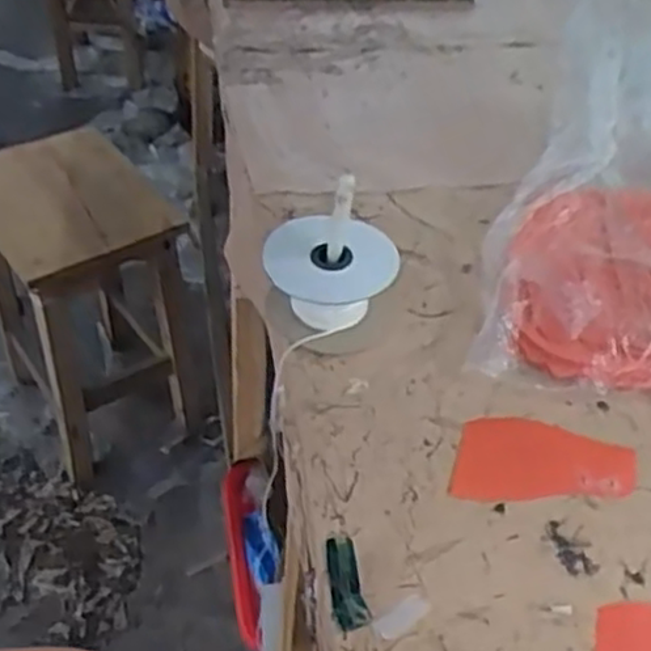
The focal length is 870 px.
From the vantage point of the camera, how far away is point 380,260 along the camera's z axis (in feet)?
1.934

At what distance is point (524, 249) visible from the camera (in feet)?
2.148

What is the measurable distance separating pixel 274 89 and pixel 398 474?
46.0 centimetres

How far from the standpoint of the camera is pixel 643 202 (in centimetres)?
70.5

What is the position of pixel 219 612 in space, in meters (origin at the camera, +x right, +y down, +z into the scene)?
(-0.150, 0.405, 1.220)

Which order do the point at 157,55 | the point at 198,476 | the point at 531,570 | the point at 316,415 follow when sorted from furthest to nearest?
the point at 157,55
the point at 198,476
the point at 316,415
the point at 531,570

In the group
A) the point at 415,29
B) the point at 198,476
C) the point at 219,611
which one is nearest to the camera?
the point at 415,29

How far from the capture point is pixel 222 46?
91.5cm

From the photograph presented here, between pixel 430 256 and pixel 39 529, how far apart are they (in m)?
0.893

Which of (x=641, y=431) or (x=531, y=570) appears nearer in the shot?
(x=531, y=570)

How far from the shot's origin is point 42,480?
1.374m

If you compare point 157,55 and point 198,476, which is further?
point 157,55

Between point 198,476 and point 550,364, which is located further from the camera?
point 198,476

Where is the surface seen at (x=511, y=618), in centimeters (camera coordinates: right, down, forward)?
(10.0, 15.8, 46.4)

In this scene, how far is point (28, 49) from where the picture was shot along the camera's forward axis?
90.35 inches

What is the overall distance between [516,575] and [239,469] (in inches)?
26.30

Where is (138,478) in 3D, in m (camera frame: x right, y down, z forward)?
(-0.299, 0.244, 1.383)

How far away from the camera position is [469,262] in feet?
2.218

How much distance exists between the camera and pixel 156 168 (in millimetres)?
1925

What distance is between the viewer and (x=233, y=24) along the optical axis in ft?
3.078

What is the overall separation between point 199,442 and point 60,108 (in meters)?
1.135

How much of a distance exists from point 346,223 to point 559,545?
0.846 feet

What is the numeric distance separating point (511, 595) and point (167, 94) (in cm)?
195.7
